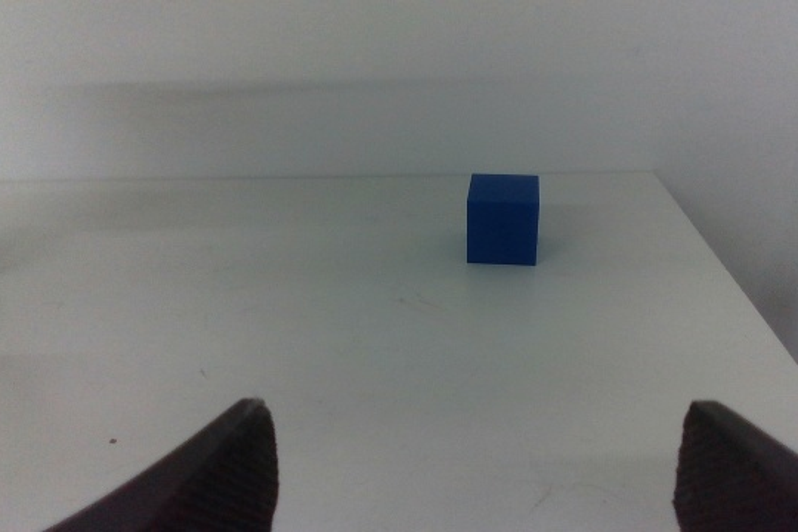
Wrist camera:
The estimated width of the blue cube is 4.9 cm.
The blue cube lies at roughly 46.7 cm from the camera.
